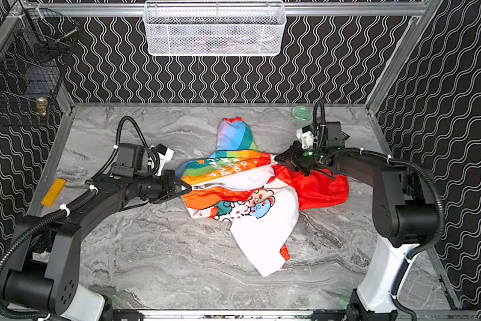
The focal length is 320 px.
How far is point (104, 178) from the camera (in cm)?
67.8
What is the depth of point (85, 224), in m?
0.529
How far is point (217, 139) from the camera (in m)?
1.110
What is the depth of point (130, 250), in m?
0.879
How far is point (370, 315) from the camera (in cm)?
64.4
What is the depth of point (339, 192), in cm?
94.8
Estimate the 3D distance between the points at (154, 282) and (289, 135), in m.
0.651
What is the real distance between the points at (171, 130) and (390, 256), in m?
0.771
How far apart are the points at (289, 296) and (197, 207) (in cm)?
32.4
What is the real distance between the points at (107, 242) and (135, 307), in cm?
19.3
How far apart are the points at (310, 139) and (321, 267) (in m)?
0.357
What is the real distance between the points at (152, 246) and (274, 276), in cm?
33.7
